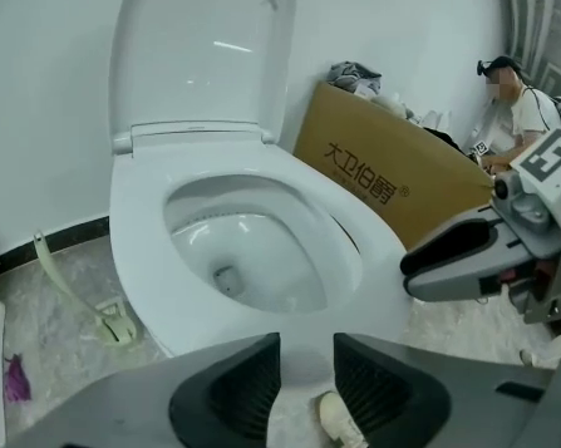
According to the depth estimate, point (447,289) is 10 cm from the camera.
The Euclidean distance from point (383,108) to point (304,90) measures 38 cm.
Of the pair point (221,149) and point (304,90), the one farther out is point (304,90).
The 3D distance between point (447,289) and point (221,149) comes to 45 cm.
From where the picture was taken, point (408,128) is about 48 cm away.
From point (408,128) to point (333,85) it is 40 cm.
